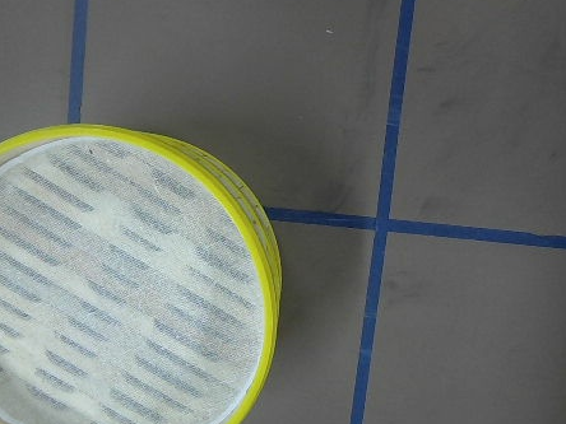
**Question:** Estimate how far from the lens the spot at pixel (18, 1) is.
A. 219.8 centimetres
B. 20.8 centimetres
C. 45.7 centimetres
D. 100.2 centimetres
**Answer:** C

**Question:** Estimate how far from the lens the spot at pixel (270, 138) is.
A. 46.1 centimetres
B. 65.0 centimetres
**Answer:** A

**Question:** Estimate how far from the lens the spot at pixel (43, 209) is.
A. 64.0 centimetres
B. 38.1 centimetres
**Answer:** B

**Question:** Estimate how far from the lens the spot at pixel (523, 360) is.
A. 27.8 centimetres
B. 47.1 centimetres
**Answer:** B

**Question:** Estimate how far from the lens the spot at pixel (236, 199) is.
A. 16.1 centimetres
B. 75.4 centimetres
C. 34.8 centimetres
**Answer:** C

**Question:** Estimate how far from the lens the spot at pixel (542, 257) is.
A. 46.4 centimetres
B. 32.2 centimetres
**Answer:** A

